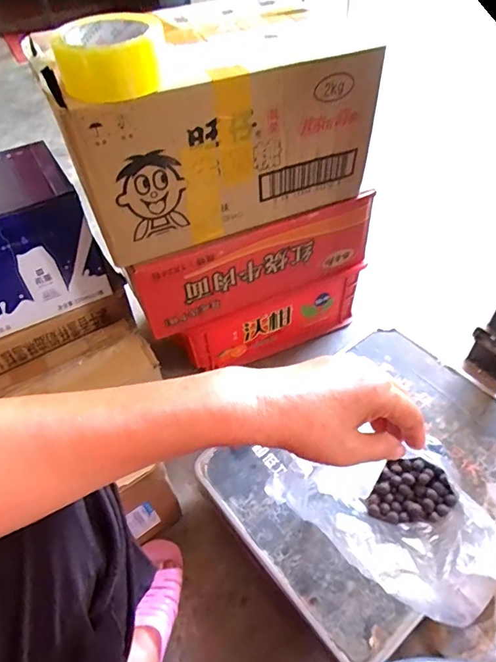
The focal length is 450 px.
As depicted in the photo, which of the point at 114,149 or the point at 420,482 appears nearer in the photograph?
the point at 114,149

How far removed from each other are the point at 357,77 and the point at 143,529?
0.64 meters

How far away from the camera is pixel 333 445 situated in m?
0.28

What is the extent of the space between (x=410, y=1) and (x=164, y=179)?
78.89 inches

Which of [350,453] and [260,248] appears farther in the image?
[260,248]

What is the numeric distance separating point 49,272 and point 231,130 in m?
0.32

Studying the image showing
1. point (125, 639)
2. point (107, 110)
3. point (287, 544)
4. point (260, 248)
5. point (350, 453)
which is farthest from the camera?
point (260, 248)

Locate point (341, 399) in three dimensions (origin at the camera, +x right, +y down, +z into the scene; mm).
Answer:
(57, 42, 277)

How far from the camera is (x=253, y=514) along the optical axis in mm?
576

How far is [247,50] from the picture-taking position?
552 mm

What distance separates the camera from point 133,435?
24.9cm

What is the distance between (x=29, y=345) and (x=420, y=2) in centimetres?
216.3

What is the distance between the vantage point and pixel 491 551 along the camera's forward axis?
13.53 inches

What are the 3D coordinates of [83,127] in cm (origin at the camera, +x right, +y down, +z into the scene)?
(-16.5, -20.5, 45.7)

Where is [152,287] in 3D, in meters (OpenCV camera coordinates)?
(-0.131, -0.060, 0.625)

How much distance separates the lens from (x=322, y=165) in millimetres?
612

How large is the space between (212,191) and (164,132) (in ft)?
0.32

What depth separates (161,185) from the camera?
53.5cm

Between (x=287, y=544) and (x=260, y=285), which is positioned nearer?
(x=287, y=544)

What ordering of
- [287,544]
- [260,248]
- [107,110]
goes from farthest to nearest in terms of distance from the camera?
1. [260,248]
2. [287,544]
3. [107,110]

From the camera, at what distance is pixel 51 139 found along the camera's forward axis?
1503mm

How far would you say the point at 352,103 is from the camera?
1.843 ft

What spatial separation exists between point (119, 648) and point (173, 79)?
55.1 centimetres
